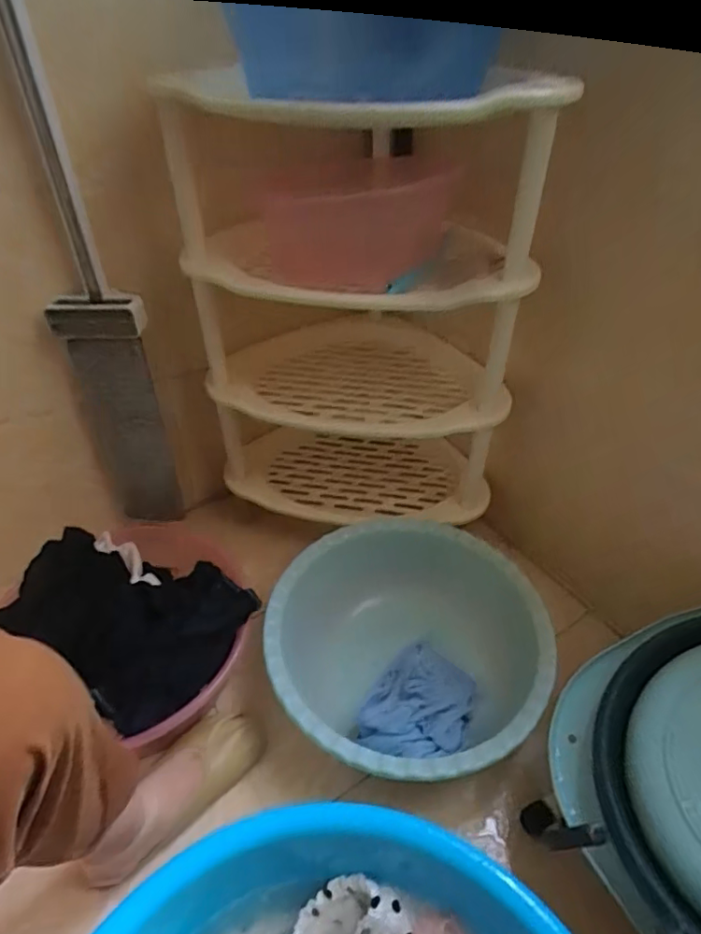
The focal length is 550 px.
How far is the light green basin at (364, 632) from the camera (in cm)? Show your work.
Opposite edges: (262, 650), (557, 650)
Real size ≈ 41.6 cm
Size in the image = 557 − 262 = 295 px
Distance = focal length × real size / size in the image = 550 × 41.6 / 295 = 77.6 cm
